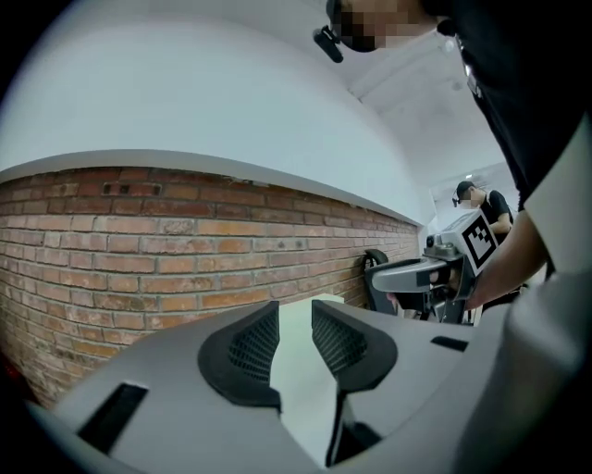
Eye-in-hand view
depth check: point 386,180 vs point 221,248, which is farther
[a] point 386,180
[b] point 221,248
-> [a] point 386,180
Depth comparison between point 354,134 and point 343,173: which is farther?
[a] point 343,173
[b] point 354,134
-> [b] point 354,134
Checking: how far is point 362,256 from my camera right now?
[a] 23.3 cm
[b] 44.4 cm
[c] 161.6 cm
[d] 84.7 cm
-> [d] 84.7 cm
distance from camera to point 303,299?
[a] 34.2 cm
[b] 56.6 cm
-> [b] 56.6 cm
Could you estimate how far point 332,230 is from the camera?
[a] 72.2 cm
[b] 104.8 cm
[c] 34.3 cm
[d] 49.8 cm
-> [a] 72.2 cm
